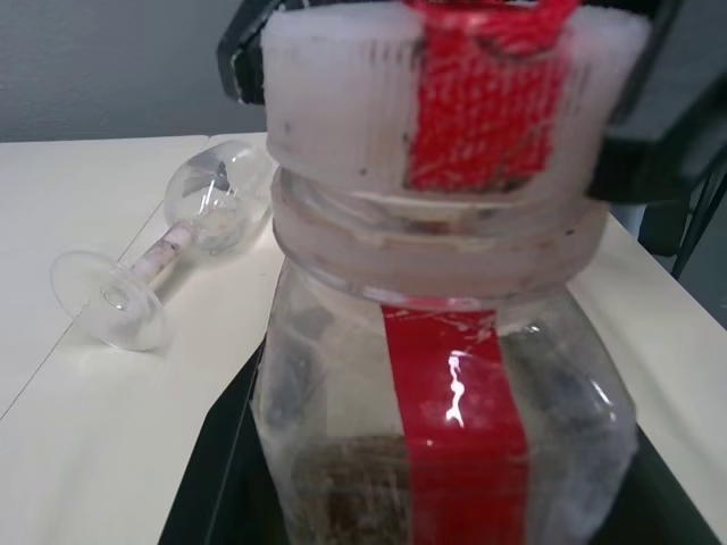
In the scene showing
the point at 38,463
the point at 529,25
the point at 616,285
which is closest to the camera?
the point at 529,25

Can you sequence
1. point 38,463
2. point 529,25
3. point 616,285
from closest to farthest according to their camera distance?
point 529,25 → point 38,463 → point 616,285

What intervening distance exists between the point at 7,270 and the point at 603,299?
0.430 m

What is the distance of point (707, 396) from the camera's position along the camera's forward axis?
0.223 m

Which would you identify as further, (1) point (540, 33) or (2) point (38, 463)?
(2) point (38, 463)

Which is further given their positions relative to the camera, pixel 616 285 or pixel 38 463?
pixel 616 285

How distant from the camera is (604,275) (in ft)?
0.991

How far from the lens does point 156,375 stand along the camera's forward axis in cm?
24.9

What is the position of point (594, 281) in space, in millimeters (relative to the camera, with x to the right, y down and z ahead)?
(154, 4, 298)

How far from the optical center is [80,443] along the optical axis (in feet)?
0.714

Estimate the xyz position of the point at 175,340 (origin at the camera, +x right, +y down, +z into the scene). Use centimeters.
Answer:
(-11.4, 4.0, 27.0)

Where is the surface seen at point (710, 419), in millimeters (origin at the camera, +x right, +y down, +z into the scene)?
(167, 70, 213)

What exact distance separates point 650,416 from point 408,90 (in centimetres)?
22.8

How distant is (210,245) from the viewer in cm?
34.2

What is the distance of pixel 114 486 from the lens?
199mm

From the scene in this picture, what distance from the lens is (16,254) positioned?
359 millimetres

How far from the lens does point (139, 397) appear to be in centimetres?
23.8

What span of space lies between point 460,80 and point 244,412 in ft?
0.177

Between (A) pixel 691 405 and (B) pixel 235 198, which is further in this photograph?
(B) pixel 235 198

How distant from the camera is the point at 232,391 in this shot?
0.228ft

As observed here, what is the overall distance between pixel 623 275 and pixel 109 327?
13.07 inches

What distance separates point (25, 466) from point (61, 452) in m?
0.015
